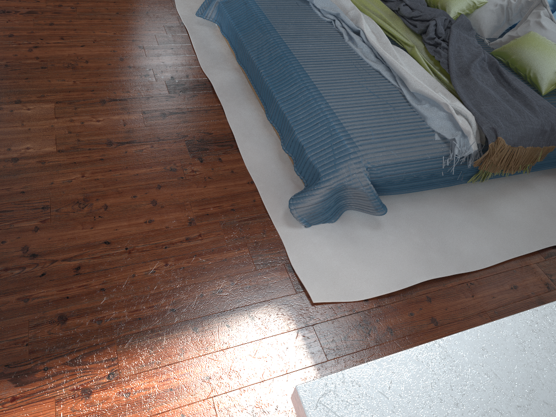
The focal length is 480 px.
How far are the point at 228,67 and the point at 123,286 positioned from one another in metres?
1.59

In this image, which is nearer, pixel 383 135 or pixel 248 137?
pixel 383 135

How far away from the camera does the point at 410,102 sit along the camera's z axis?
94.5 inches

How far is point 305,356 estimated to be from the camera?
1.77 metres

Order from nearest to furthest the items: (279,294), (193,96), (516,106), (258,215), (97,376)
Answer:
(97,376)
(279,294)
(258,215)
(516,106)
(193,96)

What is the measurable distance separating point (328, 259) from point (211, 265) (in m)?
0.47

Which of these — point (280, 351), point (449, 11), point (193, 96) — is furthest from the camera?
point (449, 11)

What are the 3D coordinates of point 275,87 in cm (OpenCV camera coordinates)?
(-1, -63, 246)

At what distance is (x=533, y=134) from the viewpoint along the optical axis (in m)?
2.28

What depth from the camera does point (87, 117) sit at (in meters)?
2.38

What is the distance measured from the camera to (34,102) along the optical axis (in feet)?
7.81

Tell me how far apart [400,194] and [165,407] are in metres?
1.33

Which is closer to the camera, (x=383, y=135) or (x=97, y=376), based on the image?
(x=97, y=376)

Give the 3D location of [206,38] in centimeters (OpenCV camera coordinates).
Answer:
(-48, -113, 308)

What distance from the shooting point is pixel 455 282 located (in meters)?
2.10

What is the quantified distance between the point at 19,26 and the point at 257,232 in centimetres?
207

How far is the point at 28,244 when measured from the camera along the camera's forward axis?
1.85 m

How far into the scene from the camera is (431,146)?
87.6 inches

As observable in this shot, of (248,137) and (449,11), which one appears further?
(449,11)

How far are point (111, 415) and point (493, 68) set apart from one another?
244 centimetres

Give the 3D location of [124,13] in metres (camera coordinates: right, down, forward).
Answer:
(-1.07, -1.33, 3.14)

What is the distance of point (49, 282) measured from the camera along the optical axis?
5.81ft

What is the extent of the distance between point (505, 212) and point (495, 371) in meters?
1.79
